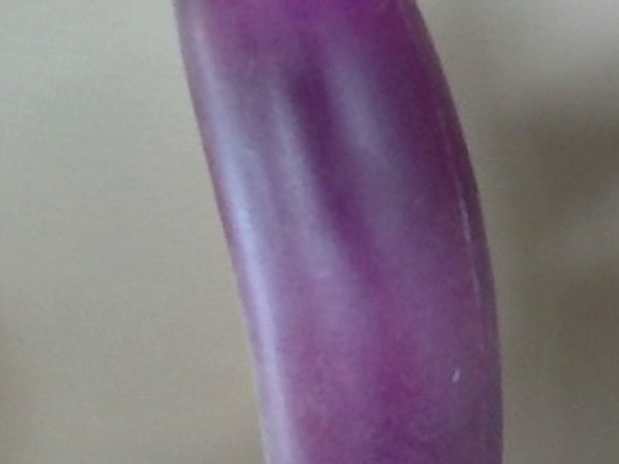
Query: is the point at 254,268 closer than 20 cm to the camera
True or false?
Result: True
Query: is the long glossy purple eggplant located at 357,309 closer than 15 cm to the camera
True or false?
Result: True
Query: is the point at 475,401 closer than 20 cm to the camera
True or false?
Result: True
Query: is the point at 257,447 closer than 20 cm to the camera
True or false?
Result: False
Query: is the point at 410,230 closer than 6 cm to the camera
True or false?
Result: False
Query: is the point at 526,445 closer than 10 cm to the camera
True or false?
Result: False
